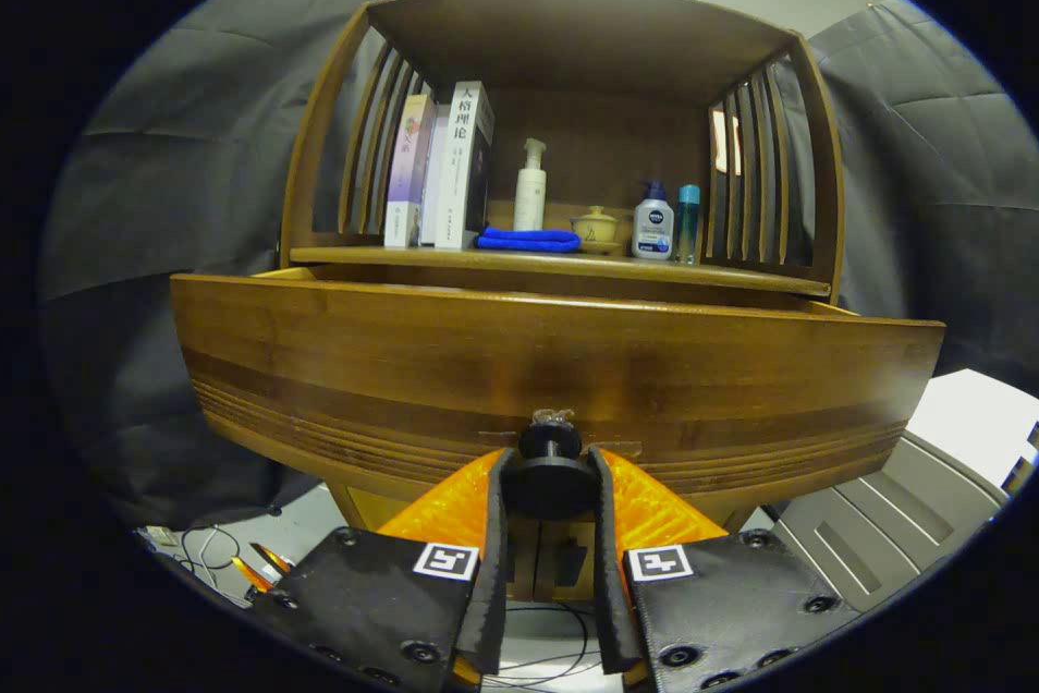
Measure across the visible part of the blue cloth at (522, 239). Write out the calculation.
Actual span ≈ 13.1 cm
Edges: (478, 237), (580, 242)
Span in pixels = √((580 − 478)² + (242 − 237)²) = 102 px
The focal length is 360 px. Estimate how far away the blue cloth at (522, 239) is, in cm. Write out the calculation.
Depth = focal length × actual span / span in pixels = 360 × 13.1 / 102 = 46.2 cm
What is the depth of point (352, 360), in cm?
14.1
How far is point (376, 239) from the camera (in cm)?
43.9
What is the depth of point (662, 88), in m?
0.49
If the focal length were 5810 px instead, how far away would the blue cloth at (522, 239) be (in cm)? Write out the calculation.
Depth = focal length × actual span / span in pixels = 5810 × 13.1 / 102 = 746.2 cm
